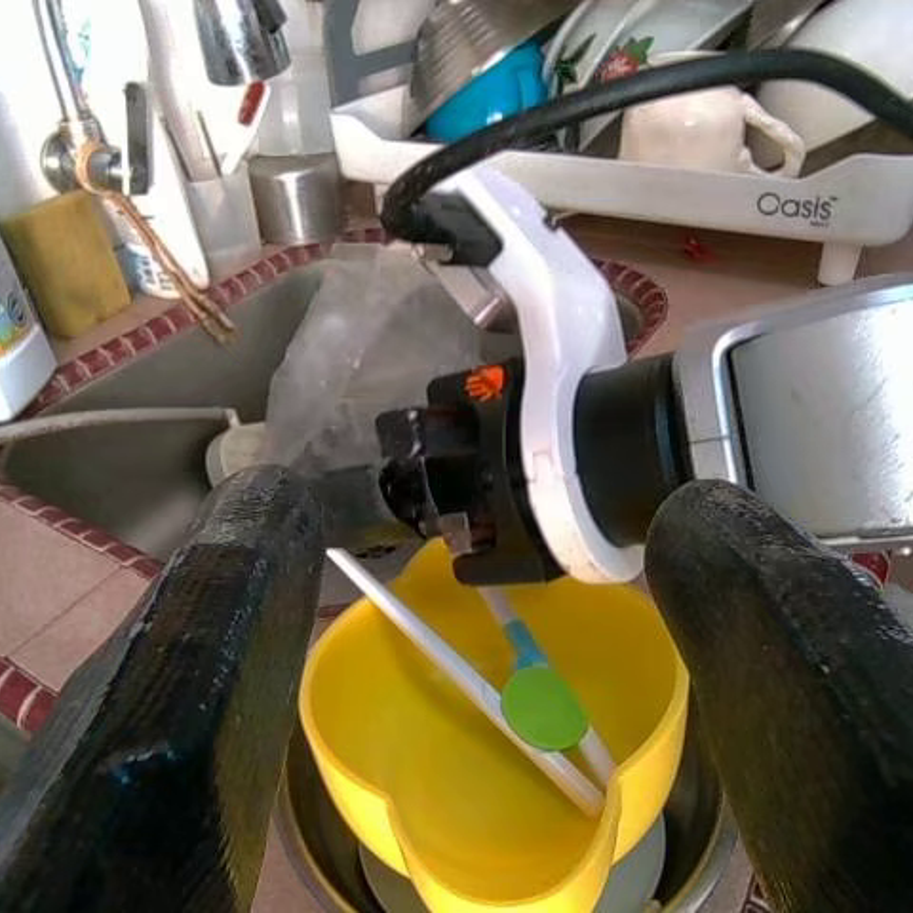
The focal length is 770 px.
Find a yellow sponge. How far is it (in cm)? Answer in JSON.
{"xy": [59, 246], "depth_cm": 54.7}
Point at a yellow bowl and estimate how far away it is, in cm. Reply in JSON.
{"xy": [428, 784], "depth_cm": 22.5}
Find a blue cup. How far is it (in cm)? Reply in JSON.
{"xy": [512, 86], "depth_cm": 67.7}
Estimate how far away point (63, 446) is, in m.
0.51
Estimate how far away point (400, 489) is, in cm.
20.4
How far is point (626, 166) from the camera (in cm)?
55.4
